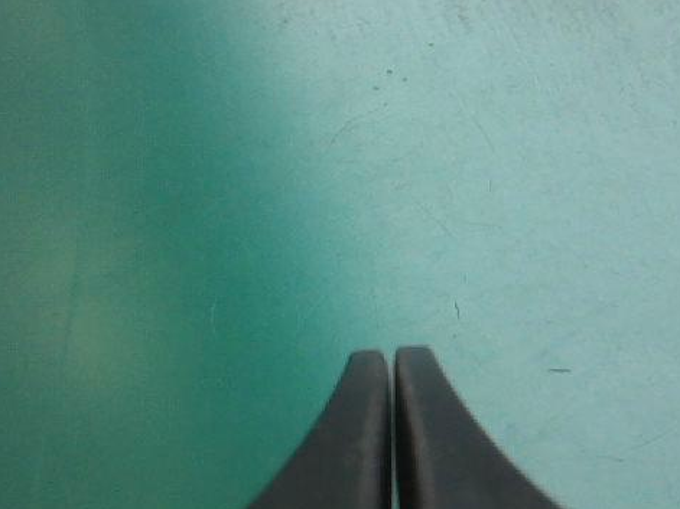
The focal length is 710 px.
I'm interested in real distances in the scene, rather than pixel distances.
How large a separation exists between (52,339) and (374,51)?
8.91 inches

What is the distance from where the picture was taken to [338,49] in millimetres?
407

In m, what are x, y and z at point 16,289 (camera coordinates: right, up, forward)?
(-0.162, -0.017, 0.376)

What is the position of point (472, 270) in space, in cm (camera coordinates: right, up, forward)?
(6.2, -0.7, 33.0)

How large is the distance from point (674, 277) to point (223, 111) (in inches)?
9.83

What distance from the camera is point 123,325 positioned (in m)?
0.355

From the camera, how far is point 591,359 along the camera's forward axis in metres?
0.302

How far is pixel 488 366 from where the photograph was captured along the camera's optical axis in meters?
0.309

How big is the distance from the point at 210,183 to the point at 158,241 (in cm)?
4.0

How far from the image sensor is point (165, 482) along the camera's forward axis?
0.317m

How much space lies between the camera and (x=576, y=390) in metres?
0.298

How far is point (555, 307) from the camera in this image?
31.5 cm

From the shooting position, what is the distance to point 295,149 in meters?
0.381

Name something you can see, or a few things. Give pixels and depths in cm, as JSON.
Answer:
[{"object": "cover", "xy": [576, 120], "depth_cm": 35.5}]

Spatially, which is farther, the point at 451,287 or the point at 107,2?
the point at 107,2

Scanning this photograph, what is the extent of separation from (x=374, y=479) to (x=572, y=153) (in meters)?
0.299
